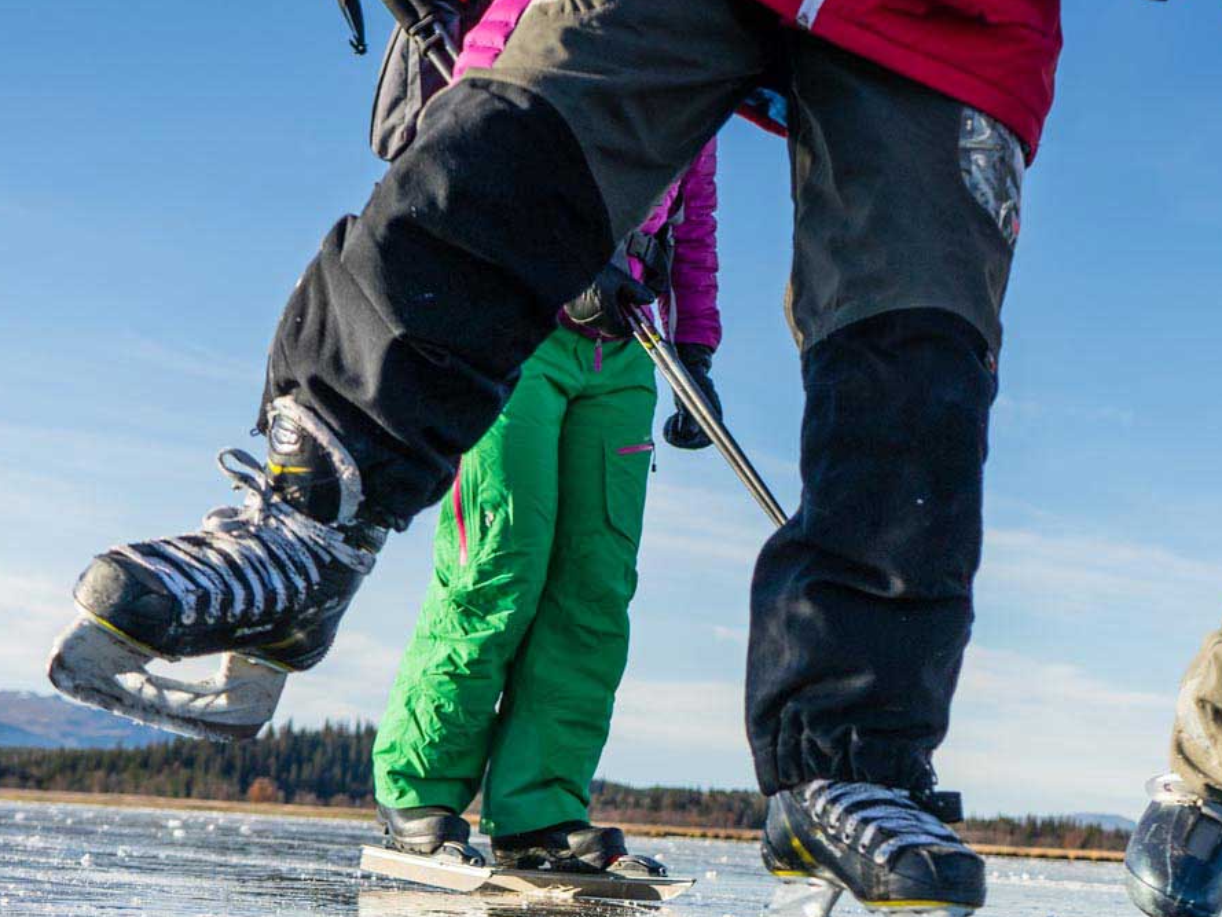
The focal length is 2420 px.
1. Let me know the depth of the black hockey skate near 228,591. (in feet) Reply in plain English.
It's 6.5 feet away.
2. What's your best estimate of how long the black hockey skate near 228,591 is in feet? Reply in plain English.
I make the black hockey skate near 228,591 about 1.0 feet.
